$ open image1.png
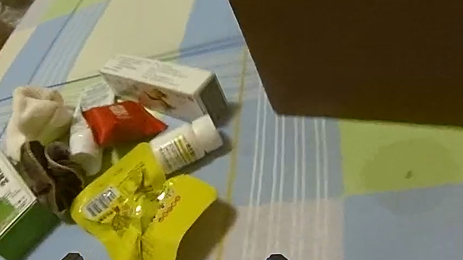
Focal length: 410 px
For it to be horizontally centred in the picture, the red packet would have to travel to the right.
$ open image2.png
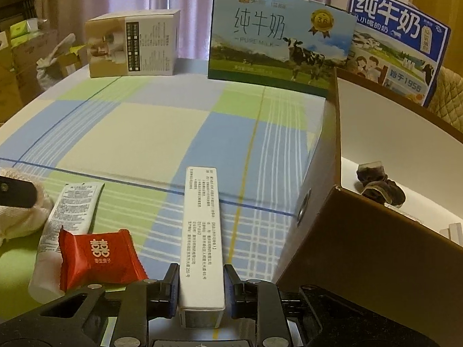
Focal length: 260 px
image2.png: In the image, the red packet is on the left.
